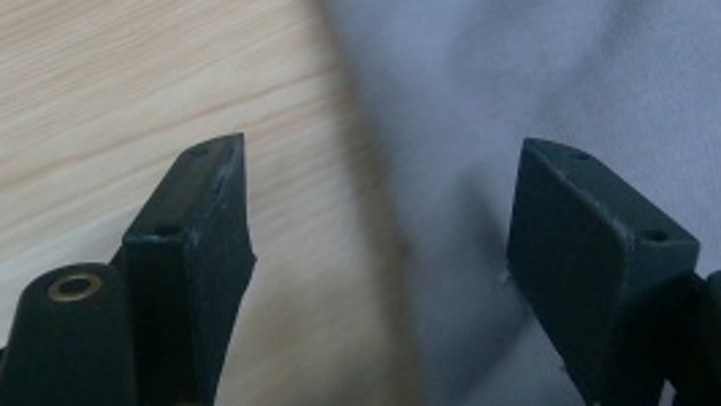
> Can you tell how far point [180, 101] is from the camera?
about 0.138 meters
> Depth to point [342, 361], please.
about 0.116 meters
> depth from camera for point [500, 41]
about 0.142 meters
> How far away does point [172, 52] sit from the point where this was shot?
about 0.143 meters
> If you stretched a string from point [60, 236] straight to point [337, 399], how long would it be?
about 0.067 meters
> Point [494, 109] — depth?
about 0.128 meters
